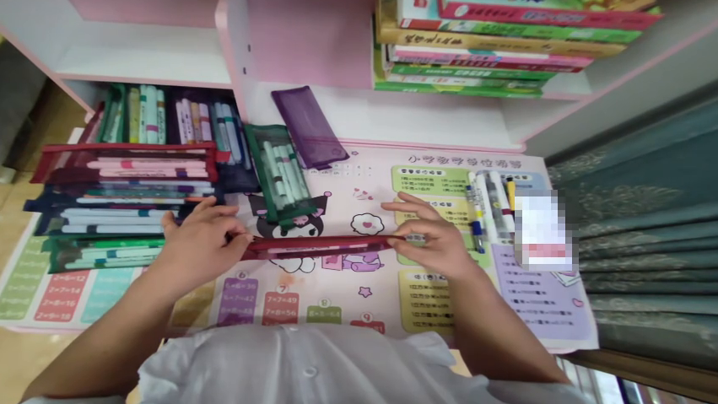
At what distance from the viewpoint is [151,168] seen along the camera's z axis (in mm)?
288

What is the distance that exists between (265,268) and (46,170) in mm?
330

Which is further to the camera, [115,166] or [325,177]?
[325,177]

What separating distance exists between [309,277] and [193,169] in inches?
9.94

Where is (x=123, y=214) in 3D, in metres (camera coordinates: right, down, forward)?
(-0.294, 0.018, 0.269)

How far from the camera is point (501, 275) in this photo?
0.441 m

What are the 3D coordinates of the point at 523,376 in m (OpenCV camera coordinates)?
(0.177, 0.258, 0.316)

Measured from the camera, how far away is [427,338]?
26.6 centimetres

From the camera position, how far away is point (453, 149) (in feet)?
1.772

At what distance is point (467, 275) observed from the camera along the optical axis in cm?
33.3

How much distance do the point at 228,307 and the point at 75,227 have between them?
0.239m

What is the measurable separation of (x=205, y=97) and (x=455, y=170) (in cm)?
45.0

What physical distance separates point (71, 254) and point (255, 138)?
0.348 m

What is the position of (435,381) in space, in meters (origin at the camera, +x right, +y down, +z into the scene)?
(0.059, 0.187, 0.207)

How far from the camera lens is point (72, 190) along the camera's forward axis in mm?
298

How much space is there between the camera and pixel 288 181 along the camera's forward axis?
0.393 metres

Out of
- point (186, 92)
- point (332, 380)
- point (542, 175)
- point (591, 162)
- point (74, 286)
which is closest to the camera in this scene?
point (332, 380)

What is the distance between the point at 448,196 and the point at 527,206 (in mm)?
115

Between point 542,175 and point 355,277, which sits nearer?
point 355,277

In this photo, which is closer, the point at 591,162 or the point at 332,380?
the point at 332,380

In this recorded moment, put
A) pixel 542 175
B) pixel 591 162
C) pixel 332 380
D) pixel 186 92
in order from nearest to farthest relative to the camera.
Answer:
pixel 332 380 → pixel 186 92 → pixel 542 175 → pixel 591 162

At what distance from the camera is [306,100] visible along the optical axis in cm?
50.1

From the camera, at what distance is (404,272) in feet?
1.306
